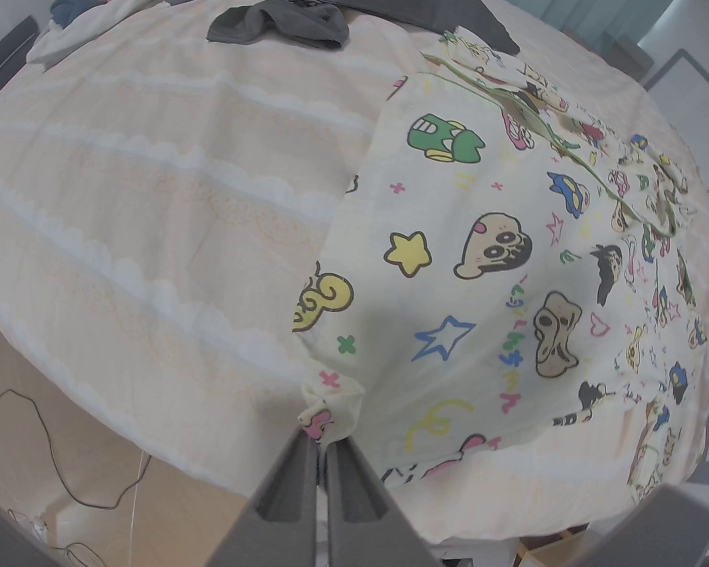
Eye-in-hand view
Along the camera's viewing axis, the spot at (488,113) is 6.3 in out.
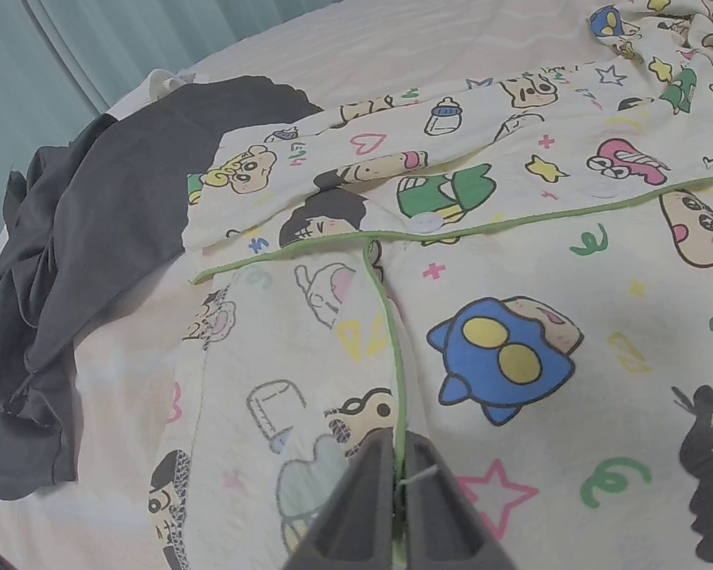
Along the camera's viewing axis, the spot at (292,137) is 8.4 in out.
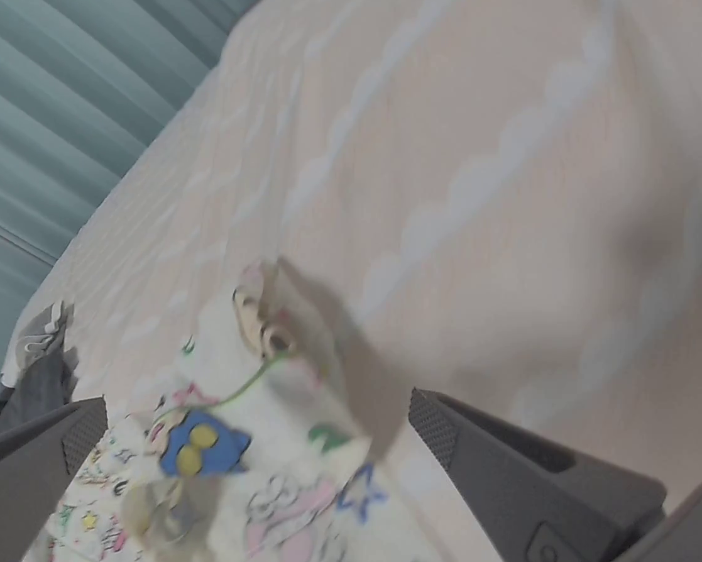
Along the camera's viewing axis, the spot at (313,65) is 7.5 in out.
